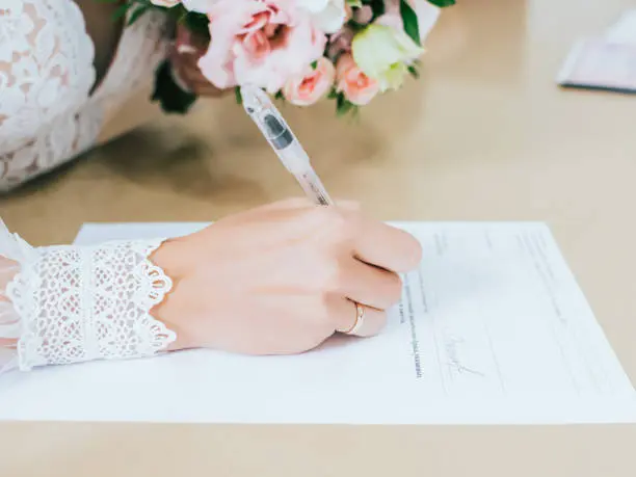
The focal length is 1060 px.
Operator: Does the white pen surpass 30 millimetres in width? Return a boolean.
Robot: false
